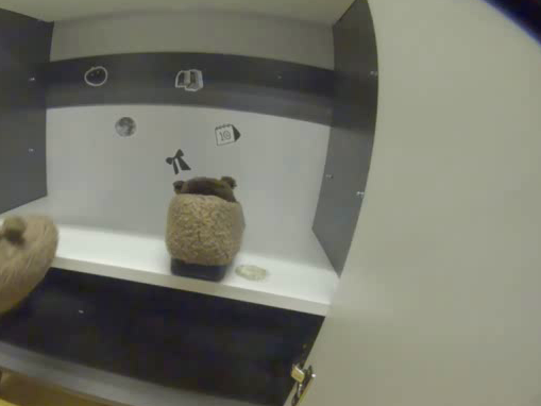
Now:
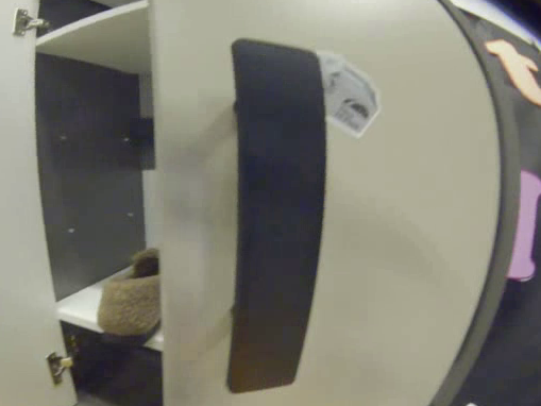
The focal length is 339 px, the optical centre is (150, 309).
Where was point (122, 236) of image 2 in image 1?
[26, 170]
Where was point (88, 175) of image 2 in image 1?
out of view
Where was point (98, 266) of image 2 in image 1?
out of view
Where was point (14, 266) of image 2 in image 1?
out of view
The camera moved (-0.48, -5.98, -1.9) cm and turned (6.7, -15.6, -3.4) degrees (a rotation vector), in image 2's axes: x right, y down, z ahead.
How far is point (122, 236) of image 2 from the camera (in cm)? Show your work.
In image 1: (26, 170)
Lens distortion: too large to triangulate
Depth ≈ 60.3 cm
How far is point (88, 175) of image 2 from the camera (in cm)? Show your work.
In image 1: out of view, so can't triangulate
Depth ≈ 49.1 cm
